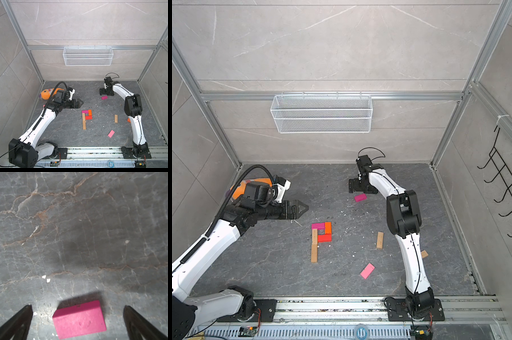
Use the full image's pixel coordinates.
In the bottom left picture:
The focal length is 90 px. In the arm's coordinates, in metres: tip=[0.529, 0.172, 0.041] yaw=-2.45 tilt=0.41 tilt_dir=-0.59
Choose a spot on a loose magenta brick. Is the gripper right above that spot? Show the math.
Loose magenta brick: at (79, 320)
Going straight down, the gripper lands at: (82, 296)
Error right in the image ≈ -0.002 m
Error up in the image ≈ -0.020 m
Image right, in the arm's axes = (cos(yaw), sin(yaw)) = (cos(-2.45), sin(-2.45)) = (-0.770, -0.638)
Image up, in the arm's axes = (-sin(yaw), cos(yaw)) = (0.638, -0.770)
Move = error right · image right + error up · image up = -0.002 · (-0.770, -0.638) + (-0.020) · (0.638, -0.770) = (-0.011, 0.017) m
Goal = tip + move = (0.529, 0.172) + (-0.011, 0.017) = (0.518, 0.189) m
Distance to move = √((-0.011)² + 0.017²) = 0.02025 m
Lined up (within 0.02 m)? 0.02025 ≥ 0.02, so no
